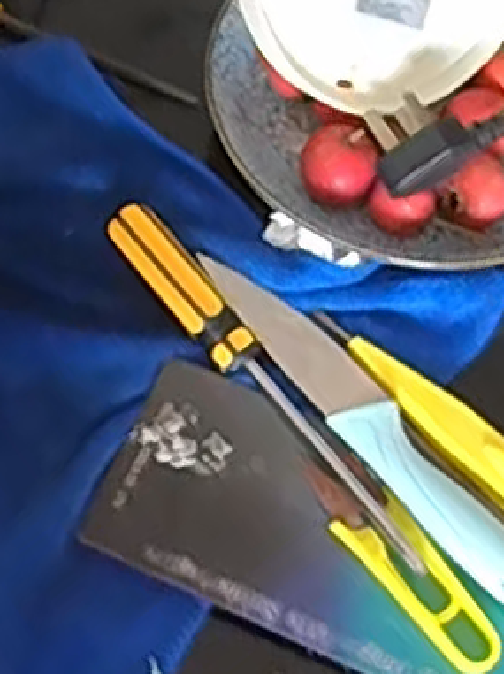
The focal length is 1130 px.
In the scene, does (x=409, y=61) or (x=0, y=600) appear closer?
(x=0, y=600)

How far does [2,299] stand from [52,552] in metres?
0.101

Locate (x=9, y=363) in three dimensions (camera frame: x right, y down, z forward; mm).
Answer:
(-90, 9, 428)

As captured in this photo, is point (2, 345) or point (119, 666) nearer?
point (119, 666)

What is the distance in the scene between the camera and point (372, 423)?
0.412 metres

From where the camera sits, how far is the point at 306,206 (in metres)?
0.455

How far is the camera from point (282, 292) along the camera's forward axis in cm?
43.5

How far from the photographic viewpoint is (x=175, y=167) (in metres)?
0.453

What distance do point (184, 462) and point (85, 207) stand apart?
0.378 ft

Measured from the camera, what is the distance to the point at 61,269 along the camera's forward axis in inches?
17.53

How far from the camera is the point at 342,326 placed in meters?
0.435

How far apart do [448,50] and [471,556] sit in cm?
20.3

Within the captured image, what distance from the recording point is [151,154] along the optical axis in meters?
0.457

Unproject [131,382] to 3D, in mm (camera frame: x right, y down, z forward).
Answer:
(-44, 16, 423)

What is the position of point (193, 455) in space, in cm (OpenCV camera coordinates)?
(-2.1, 4.2, 41.6)

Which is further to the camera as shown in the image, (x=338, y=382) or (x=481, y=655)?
(x=338, y=382)

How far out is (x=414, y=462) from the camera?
1.340 ft

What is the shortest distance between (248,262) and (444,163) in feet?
0.283

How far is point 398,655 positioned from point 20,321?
0.182m

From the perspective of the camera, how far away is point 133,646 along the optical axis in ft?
1.272

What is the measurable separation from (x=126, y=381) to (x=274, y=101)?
0.139 metres
